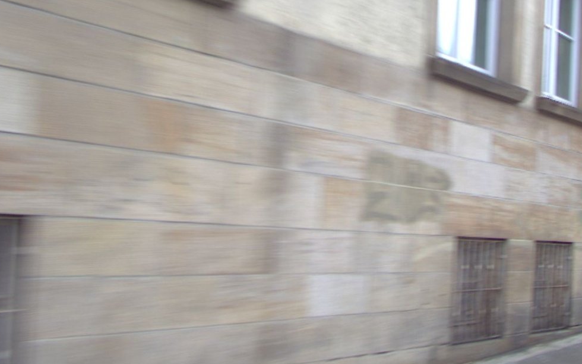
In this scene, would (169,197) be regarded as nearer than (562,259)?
Yes

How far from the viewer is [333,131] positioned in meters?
4.33

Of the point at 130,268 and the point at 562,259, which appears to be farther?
the point at 562,259

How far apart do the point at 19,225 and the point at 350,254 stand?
7.58 ft

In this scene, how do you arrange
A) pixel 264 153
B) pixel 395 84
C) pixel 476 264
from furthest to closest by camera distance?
1. pixel 476 264
2. pixel 395 84
3. pixel 264 153

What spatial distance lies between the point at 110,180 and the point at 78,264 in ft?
1.55

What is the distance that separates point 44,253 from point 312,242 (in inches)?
72.5

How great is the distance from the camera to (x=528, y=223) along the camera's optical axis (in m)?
6.04

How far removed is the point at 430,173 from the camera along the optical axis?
5.05 metres

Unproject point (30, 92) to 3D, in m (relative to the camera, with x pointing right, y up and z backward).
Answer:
(-1.32, 0.43, -3.01)

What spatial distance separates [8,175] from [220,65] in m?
1.42

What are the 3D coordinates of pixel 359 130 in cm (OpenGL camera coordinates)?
(52, 37, -452)

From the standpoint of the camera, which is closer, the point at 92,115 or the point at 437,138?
the point at 92,115

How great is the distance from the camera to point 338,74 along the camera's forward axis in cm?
440

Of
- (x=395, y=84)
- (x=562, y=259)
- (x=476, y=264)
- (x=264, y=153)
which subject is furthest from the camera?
(x=562, y=259)

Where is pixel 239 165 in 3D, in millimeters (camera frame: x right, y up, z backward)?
(-330, 103, -3779)

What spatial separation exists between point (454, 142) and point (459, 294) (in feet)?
5.74

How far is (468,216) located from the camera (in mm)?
5374

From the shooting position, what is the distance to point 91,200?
10.4 feet

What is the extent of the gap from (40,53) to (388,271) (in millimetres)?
2944

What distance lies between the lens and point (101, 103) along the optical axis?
3.23 meters

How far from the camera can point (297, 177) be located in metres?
4.09

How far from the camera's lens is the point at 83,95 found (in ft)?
10.4
